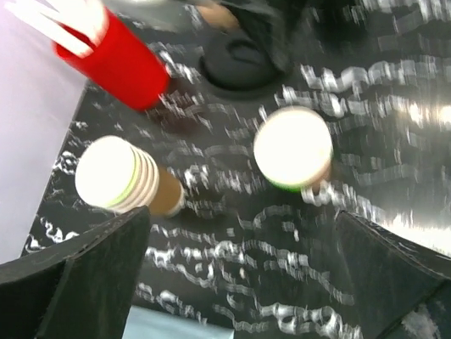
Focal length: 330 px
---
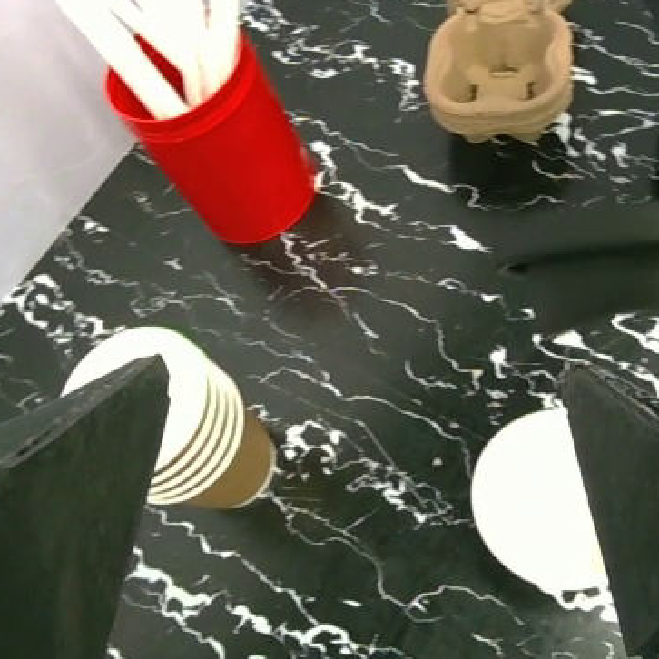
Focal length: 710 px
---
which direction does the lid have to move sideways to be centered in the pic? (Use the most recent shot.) left
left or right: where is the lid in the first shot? left
